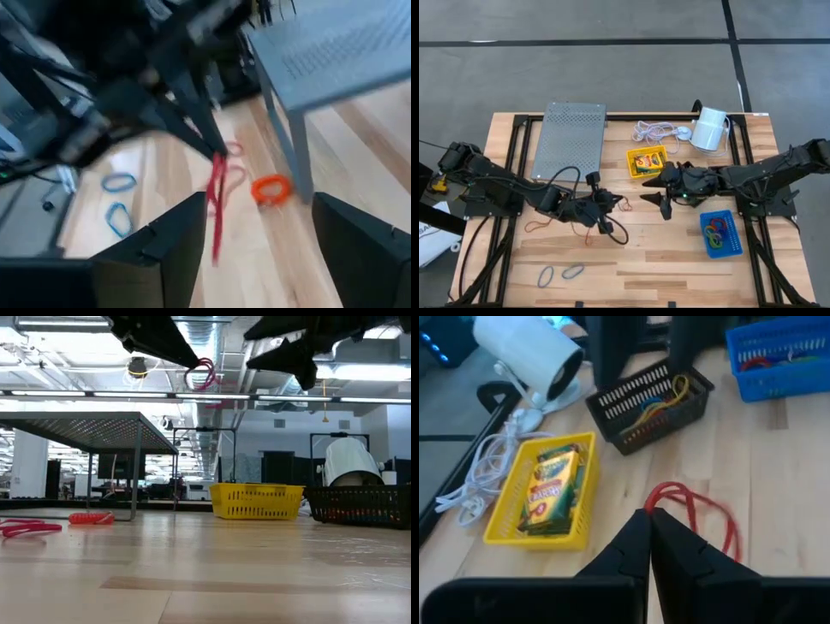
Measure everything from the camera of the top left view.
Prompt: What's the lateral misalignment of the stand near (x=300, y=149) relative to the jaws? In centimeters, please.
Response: 5.8 to the right

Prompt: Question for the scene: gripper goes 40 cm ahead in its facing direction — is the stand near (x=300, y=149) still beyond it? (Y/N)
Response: N

